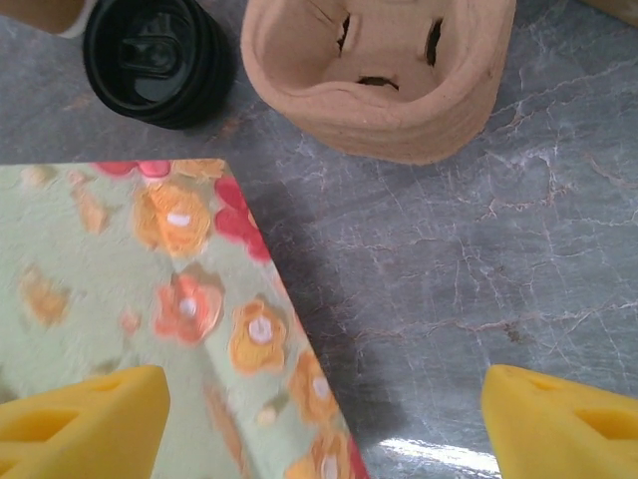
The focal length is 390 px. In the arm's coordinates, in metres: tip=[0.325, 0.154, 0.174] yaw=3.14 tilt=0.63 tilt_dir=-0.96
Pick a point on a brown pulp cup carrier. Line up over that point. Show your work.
Brown pulp cup carrier: at (393, 80)
Where the gripper would land: (422, 305)
Gap right in the image ≈ -0.002 m
Gap up in the image ≈ 0.113 m
Image right, in the arm's axes = (cos(yaw), sin(yaw)) = (cos(3.14), sin(3.14)) = (-1.000, 0.002)
Image up, in the arm's axes = (-sin(yaw), cos(yaw)) = (-0.002, -1.000)
Move = gap right × image right + gap up × image up = -0.002 × (-1.000, 0.002) + 0.113 × (-0.002, -1.000) = (0.002, -0.113) m
Goal = tip + move = (0.325, 0.154) + (0.002, -0.113) = (0.327, 0.041) m
Distance to move = √(0.002² + (-0.113)²) = 0.113 m
Lined up before the move (within 0.02 m)? 0.113 ≥ 0.02, so no
